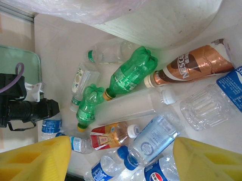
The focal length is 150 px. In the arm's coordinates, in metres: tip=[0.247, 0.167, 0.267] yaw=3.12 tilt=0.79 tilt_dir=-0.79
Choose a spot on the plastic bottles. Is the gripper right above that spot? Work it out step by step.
Plastic bottles: at (130, 75)
Going straight down, the gripper lands at: (189, 115)
Gap right in the image ≈ -0.121 m
Gap up in the image ≈ 0.078 m
Image right, in the arm's axes = (cos(yaw), sin(yaw)) = (cos(3.12), sin(3.12)) = (-1.000, 0.022)
Image up, in the arm's axes = (-sin(yaw), cos(yaw)) = (-0.022, -1.000)
Move = gap right * image right + gap up * image up = -0.121 * (-1.000, 0.022) + 0.078 * (-0.022, -1.000) = (0.119, -0.081) m
Target = tip + move = (0.247, 0.167) + (0.119, -0.081) = (0.366, 0.086) m
Distance to move = sqrt(0.119^2 + (-0.081)^2) = 0.144 m
Lined up (within 0.02 m)? 0.144 >= 0.02, so no
